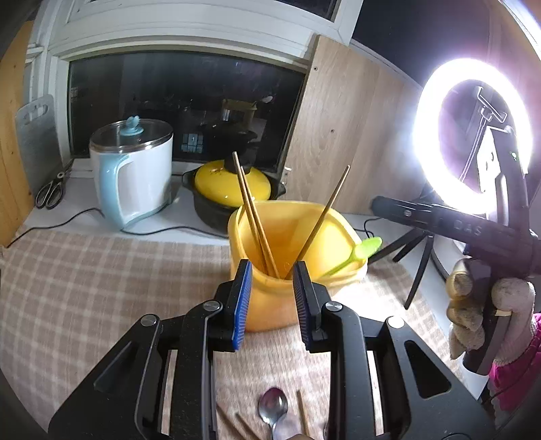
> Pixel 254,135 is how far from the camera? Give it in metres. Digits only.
0.52
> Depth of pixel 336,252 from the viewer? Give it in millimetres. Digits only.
254
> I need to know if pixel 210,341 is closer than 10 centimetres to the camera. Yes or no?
yes
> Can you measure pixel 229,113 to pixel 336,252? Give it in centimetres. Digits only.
41
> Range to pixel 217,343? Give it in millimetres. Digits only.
65
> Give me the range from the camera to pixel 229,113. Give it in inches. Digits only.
18
